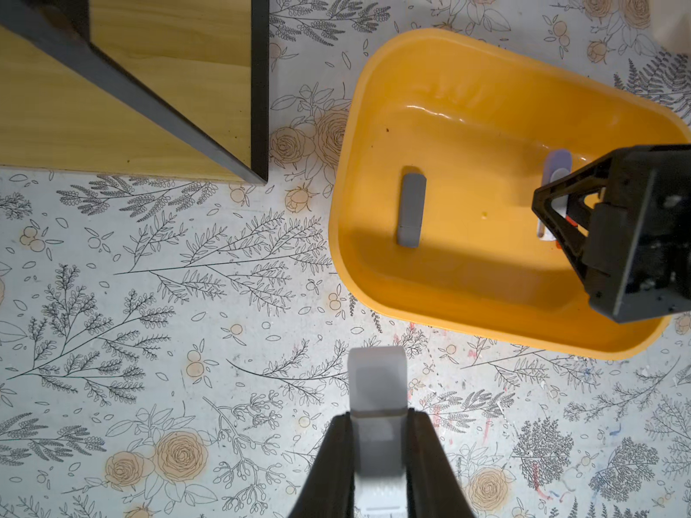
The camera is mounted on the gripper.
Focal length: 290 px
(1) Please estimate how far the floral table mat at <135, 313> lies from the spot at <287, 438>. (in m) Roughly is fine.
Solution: About 0.15 m.
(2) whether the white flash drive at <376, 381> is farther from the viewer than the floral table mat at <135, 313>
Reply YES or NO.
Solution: NO.
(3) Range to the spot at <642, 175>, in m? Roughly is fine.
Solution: About 0.11 m.
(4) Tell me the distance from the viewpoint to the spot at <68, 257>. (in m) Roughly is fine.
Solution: About 0.23 m.
